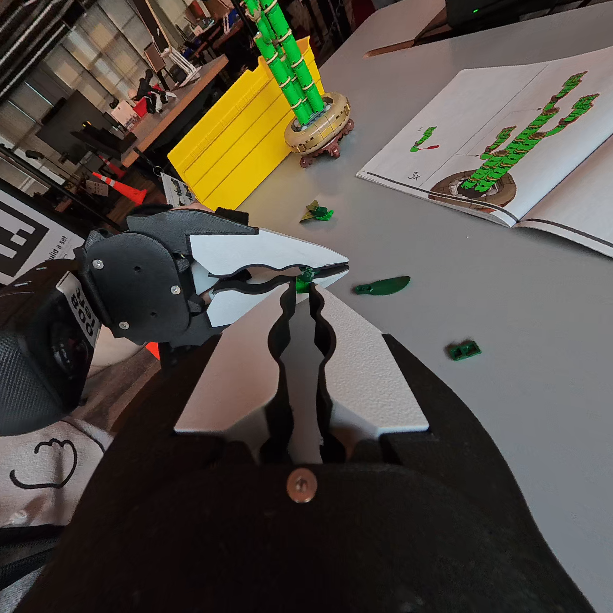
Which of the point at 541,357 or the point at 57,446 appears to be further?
the point at 57,446

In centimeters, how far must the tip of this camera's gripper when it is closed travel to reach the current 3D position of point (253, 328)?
6.2

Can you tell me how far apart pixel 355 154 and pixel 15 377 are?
1.284ft

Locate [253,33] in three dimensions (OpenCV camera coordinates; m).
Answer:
(-0.476, -2.462, 2.319)

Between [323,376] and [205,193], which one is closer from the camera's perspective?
[323,376]

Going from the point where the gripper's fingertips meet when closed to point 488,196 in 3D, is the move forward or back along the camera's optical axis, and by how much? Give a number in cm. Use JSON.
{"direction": "forward", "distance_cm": 5.2}

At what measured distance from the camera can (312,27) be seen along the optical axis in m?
3.264

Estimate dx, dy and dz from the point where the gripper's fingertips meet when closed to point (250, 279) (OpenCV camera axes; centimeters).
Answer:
(-4.4, -0.8, 5.4)

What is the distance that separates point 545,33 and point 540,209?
0.826ft

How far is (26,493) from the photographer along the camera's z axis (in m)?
0.199

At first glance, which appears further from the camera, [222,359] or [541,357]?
[541,357]

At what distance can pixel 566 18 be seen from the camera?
0.872ft

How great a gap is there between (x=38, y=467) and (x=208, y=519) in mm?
285

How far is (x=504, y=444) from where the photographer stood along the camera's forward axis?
13.7cm

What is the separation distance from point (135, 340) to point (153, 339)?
0.011m

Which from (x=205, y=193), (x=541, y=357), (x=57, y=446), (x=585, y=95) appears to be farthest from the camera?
(x=205, y=193)

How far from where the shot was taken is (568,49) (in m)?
0.244

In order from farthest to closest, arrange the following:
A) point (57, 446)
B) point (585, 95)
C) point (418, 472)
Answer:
point (57, 446)
point (585, 95)
point (418, 472)

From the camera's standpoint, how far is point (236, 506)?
1.86 inches

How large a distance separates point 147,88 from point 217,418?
7.195 ft

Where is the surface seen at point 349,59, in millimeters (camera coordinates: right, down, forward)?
(90, -522, 543)

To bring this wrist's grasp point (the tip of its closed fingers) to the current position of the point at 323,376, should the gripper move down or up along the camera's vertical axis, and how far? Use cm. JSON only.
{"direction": "down", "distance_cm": 3.4}

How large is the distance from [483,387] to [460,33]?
502 mm

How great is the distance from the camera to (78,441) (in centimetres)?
25.3

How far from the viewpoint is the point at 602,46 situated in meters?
0.226

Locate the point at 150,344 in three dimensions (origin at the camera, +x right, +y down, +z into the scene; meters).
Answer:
(-0.257, 0.062, 0.423)

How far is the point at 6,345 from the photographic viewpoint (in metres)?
0.082
